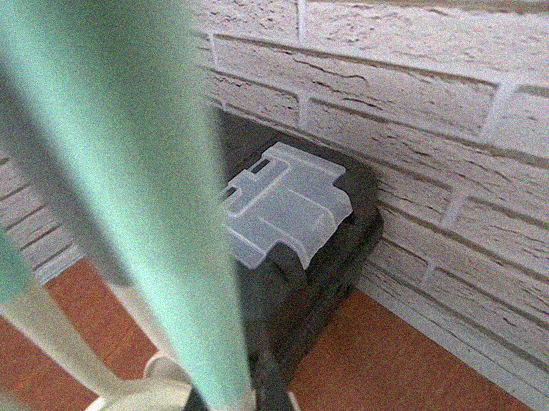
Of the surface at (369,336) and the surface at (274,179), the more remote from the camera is the surface at (369,336).
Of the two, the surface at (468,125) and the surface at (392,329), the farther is the surface at (392,329).
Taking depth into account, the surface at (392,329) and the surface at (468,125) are 236 mm apart.
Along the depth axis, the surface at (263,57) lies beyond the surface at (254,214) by 62 mm.
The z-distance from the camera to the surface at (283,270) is 220 mm.
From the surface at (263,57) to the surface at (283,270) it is 213 mm.
